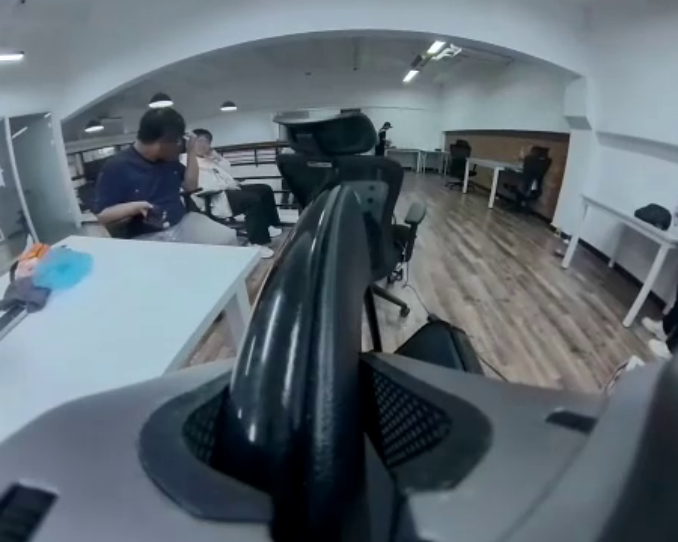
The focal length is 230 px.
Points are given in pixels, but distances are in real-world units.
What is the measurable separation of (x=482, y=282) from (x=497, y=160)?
3.754 metres

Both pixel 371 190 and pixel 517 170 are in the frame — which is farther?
pixel 517 170

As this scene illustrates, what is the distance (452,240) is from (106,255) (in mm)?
2844

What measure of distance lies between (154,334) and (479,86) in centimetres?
642.8

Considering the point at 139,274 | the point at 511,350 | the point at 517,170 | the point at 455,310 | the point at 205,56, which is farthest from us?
the point at 517,170

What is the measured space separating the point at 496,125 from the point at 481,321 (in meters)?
4.634

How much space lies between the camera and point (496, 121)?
144.58 inches

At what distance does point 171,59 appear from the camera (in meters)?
1.695

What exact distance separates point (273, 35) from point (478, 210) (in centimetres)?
388.8

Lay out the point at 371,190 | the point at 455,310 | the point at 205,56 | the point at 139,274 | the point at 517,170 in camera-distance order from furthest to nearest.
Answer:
the point at 517,170 → the point at 205,56 → the point at 455,310 → the point at 371,190 → the point at 139,274

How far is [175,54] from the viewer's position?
1668 mm

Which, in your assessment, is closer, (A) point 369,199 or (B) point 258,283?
(A) point 369,199

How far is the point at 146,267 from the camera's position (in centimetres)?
45.4

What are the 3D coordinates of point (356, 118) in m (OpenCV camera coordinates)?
(0.061, -0.447, 0.582)

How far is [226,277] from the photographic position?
1.467 feet

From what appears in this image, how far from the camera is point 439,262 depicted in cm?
206.4

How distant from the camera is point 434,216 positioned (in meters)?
3.168

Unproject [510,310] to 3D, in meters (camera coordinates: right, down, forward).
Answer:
(1.246, 0.316, 1.496)

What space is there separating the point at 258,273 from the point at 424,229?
79.54 inches

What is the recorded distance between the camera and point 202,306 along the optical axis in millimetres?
364

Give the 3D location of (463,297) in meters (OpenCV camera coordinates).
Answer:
(0.930, 0.211, 1.639)

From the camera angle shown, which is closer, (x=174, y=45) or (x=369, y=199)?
(x=369, y=199)

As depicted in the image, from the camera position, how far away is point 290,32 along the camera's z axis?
1632mm
